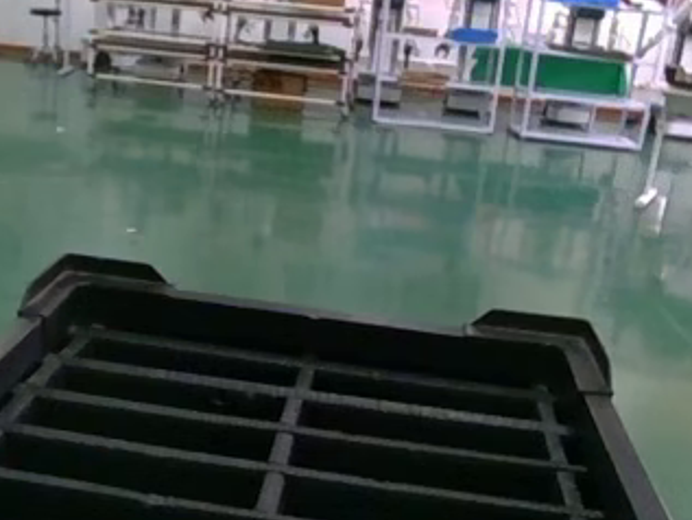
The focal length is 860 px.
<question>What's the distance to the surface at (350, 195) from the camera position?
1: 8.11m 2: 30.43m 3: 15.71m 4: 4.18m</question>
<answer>4</answer>
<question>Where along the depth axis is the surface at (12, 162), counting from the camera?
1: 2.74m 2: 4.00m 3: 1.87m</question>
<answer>2</answer>
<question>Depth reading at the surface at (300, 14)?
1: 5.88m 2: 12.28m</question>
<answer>1</answer>
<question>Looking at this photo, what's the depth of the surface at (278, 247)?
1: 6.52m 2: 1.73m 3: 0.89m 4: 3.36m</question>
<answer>4</answer>
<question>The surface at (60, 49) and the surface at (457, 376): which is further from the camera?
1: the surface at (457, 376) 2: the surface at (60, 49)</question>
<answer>2</answer>
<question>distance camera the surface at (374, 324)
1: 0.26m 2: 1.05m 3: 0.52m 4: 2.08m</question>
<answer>3</answer>
